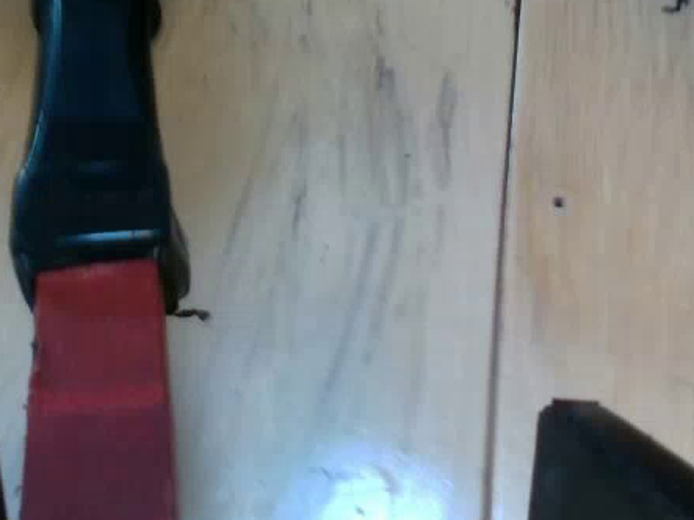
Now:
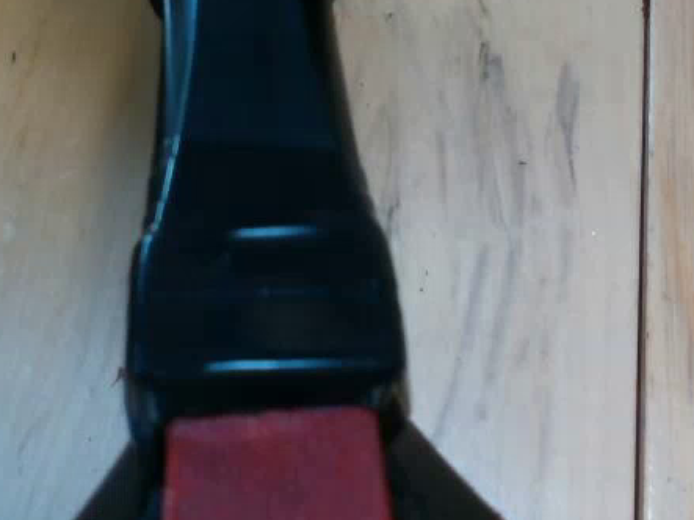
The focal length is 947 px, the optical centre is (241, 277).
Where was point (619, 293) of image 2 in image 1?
[481, 259]
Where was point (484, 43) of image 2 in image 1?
[380, 58]
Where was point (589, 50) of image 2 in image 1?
[467, 61]
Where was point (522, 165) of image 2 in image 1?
[407, 157]
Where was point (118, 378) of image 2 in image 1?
hidden
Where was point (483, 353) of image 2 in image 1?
[369, 309]
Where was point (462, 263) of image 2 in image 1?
[356, 239]
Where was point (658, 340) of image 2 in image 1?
[511, 295]
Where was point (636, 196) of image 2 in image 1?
[500, 180]
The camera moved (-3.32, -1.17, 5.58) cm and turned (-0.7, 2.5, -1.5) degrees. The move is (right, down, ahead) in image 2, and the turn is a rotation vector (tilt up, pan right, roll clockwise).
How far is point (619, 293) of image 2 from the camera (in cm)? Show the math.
In image 1: (481, 259)
Lens distortion: small
Without the rotation = (481, 259) rotated by (0.7, -2.5, 1.5) degrees = (438, 253)
Shift in x = 438 - 619 = -181 px
Pixels from centre = 438 - 241 = 197 px
Depth = (focal length · move right - pixels from centre · move ahead) / shift = (947 · (-3.32) - 197 · 5.58) / (-181) = (-3144.04 - 1099.26) / (-181) = -4243.3 / (-181) = 23.4 cm
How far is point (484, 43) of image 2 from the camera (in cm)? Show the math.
In image 1: (380, 58)
Lens distortion: small
Without the rotation = (380, 58) rotated by (0.7, -2.5, 1.5) degrees = (344, 50)
Shift in x = 344 - 484 = -140 px
Pixels from centre = 344 - 241 = 103 px
Depth = (focal length · move right - pixels from centre · move ahead) / shift = (947 · (-3.32) - 103 · 5.58) / (-140) = (-3144.04 - 574.74) / (-140) = -3718.78 / (-140) = 26.6 cm
